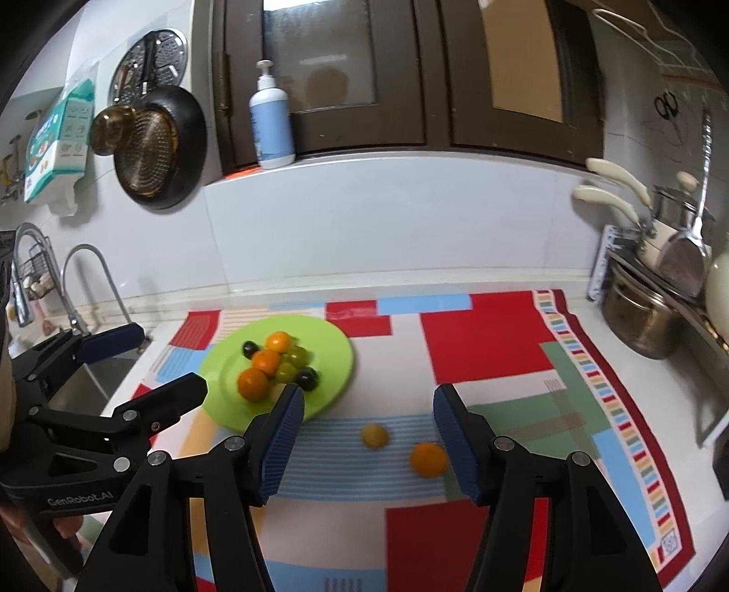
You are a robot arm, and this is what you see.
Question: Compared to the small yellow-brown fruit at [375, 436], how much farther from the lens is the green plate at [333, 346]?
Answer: roughly 12.4 centimetres

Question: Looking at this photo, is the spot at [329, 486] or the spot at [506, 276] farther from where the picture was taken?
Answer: the spot at [506, 276]

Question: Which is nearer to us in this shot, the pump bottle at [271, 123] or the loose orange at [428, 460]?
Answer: the loose orange

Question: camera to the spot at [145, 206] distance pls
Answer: roughly 37.4 centimetres

